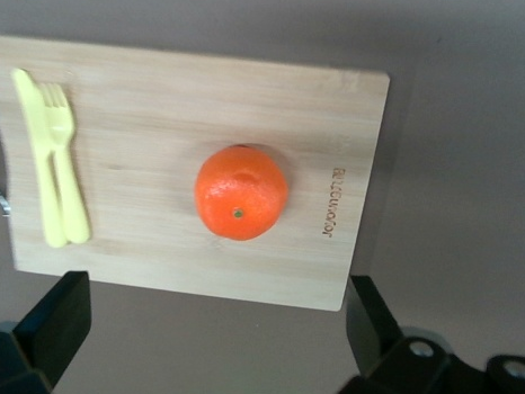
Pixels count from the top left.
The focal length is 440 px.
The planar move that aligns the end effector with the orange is 0.6 cm to the right and 0.7 cm up.
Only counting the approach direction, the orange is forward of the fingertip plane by 16.4 cm.
